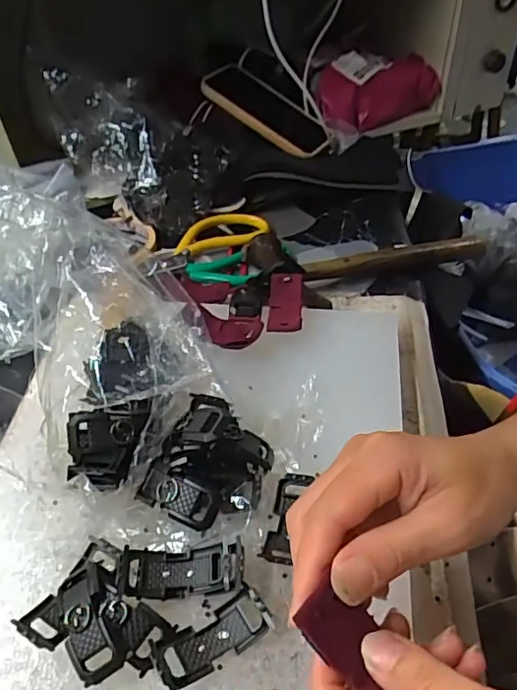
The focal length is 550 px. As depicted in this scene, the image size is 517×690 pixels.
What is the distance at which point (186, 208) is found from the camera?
611 mm

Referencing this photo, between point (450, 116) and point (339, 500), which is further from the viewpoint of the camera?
point (450, 116)

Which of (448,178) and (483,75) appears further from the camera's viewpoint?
(448,178)

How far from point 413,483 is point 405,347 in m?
0.234

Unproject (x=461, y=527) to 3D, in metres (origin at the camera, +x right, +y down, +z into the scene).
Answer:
(0.080, 0.072, 0.209)

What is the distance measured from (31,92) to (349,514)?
1.851 feet

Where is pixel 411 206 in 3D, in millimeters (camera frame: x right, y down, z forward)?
(180, -161, 655)

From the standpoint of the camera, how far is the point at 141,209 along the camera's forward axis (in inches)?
23.94

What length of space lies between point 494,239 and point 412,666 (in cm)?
76.5

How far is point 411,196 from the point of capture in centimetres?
67.1

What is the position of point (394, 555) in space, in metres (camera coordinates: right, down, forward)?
(0.052, 0.081, 0.203)

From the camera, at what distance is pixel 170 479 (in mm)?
312

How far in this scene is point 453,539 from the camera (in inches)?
8.21

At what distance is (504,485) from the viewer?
0.226 meters

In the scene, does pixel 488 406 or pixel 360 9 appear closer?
pixel 488 406

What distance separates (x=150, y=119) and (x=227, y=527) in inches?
20.11

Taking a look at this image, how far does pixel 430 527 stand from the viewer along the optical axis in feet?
0.688

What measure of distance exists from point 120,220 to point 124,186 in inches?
1.62

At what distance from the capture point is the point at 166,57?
2.520ft

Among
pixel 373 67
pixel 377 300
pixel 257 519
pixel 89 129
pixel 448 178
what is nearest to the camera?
pixel 257 519

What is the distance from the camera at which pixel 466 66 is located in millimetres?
743

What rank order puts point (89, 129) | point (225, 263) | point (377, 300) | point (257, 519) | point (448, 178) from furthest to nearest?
point (448, 178), point (89, 129), point (225, 263), point (377, 300), point (257, 519)

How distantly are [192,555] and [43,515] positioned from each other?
0.099m
